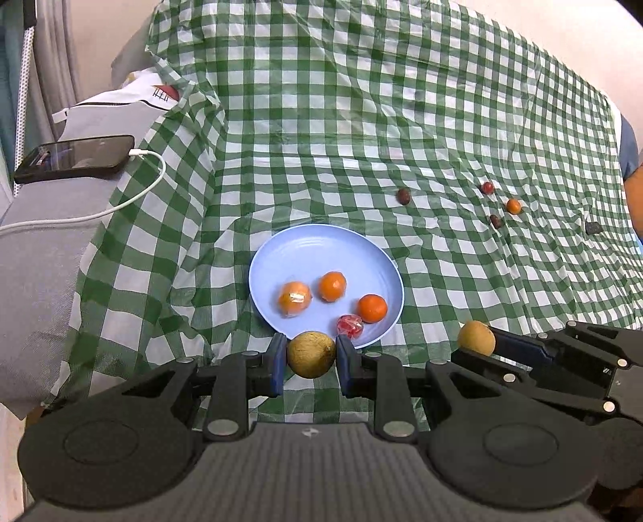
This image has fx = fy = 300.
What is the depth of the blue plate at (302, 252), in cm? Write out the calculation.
Real size ~ 20.1 cm
Edges: (249, 273), (403, 294)
Size in the image = sqrt((403 - 249)**2 + (294 - 273)**2) = 155 px
Distance = focal length * real size / size in the image = 300 * 20.1 / 155 = 38.9 cm
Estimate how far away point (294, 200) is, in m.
0.497
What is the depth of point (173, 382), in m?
0.077
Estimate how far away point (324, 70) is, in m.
0.562
